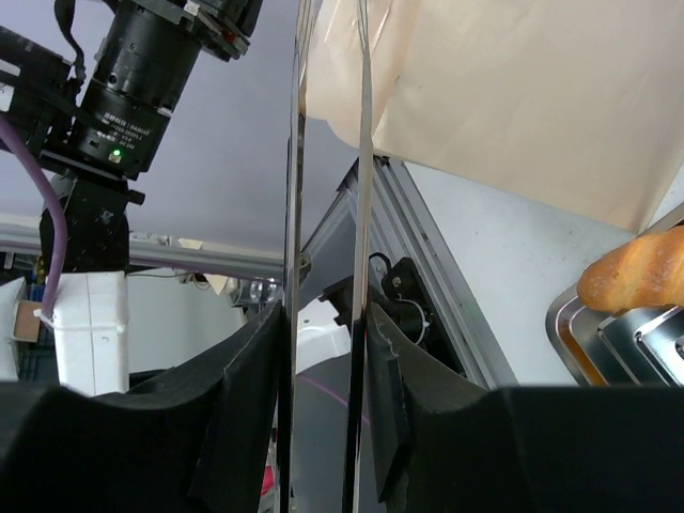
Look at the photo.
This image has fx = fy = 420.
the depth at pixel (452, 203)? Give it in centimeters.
Roughly 57.2cm.

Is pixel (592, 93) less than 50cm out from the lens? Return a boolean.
True

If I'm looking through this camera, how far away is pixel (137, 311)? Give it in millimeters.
Roughly 2520mm.

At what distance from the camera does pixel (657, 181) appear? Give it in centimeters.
Roughly 36.2cm.

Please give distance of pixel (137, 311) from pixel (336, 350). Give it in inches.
Roughly 93.7in.

